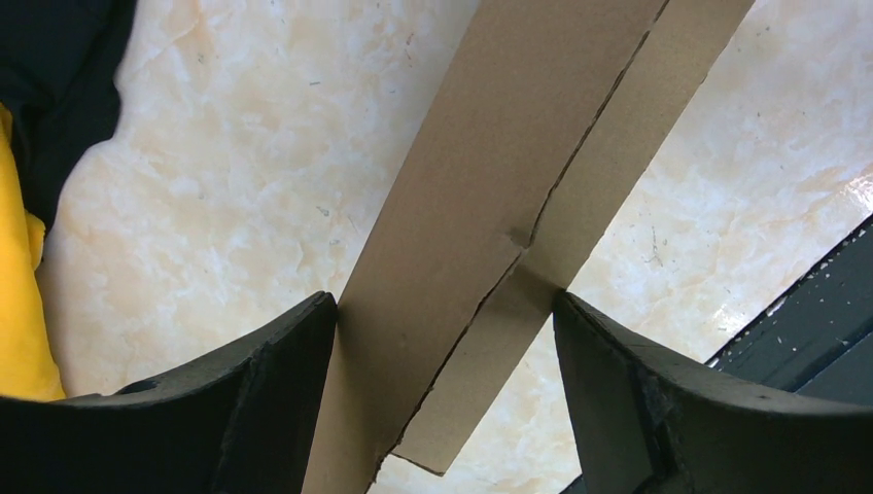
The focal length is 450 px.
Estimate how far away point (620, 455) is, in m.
0.094
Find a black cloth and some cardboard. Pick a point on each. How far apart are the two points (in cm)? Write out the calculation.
Black cloth: pixel (65, 36), depth ~ 30.0 cm
Cardboard: pixel (514, 165), depth ~ 10.5 cm
Gap in the image plane ~ 30.1 cm
Depth gap = 30.0 - 10.5 = 19.5 cm
Straight-line distance = sqrt(gap in the image plane**2 + depth gap**2) = sqrt(30.1**2 + 19.5**2) = 35.9 cm
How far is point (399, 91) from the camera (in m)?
0.302
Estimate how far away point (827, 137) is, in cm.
28.3
